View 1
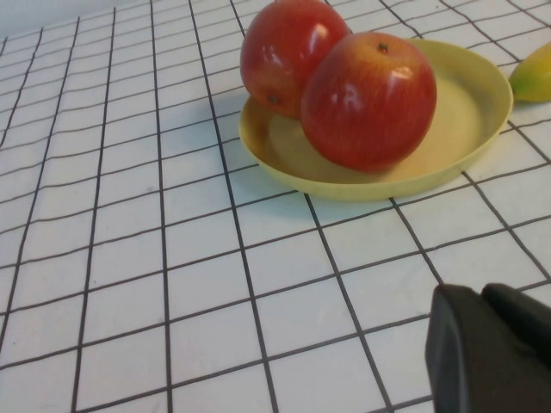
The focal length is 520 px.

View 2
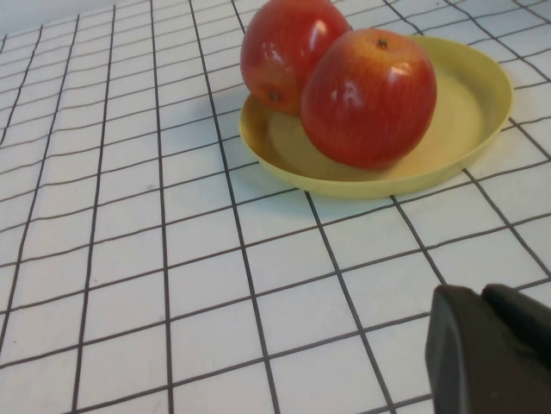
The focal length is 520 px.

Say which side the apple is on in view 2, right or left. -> Right
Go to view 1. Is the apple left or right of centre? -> Right
